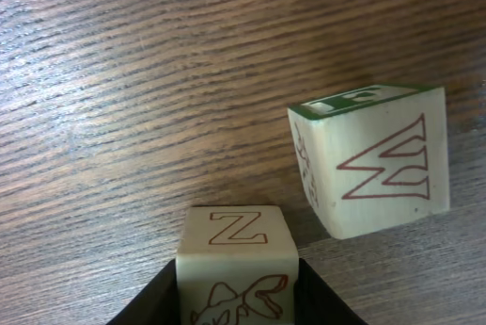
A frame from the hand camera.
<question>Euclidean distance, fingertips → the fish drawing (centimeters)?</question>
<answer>Approx. 1.7 cm</answer>
